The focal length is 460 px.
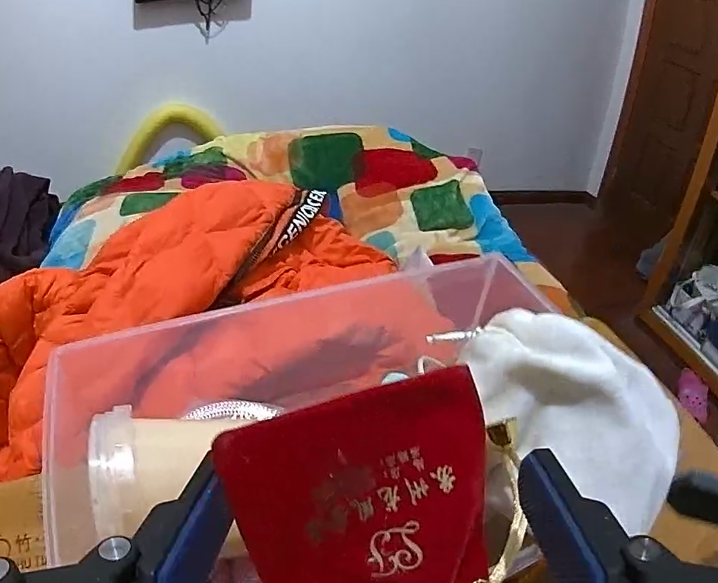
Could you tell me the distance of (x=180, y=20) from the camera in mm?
1292

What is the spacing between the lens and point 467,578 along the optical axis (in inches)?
4.16

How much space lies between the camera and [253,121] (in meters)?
1.62

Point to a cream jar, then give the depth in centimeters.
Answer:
(144,460), 13.2 centimeters

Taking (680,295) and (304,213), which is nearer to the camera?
(304,213)

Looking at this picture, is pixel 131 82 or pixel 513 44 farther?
pixel 513 44

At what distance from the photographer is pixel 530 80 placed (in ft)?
6.15

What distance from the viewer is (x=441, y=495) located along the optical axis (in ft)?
0.35

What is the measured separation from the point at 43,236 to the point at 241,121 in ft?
3.17

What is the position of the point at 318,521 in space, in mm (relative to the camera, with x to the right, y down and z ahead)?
(-10, 54, 97)

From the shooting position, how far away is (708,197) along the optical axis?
3.775ft

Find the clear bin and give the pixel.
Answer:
[70,438]

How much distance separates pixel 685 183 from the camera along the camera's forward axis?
1.69 meters

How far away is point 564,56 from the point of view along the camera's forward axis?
1.83 m

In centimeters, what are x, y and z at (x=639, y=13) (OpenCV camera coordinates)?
(138.7, -147.7, 168.0)

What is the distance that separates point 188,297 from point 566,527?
284 mm

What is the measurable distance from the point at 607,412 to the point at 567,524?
0.07 metres

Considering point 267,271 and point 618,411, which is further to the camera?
point 267,271

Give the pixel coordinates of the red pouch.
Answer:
(363,512)

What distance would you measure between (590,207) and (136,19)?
2.42 metres
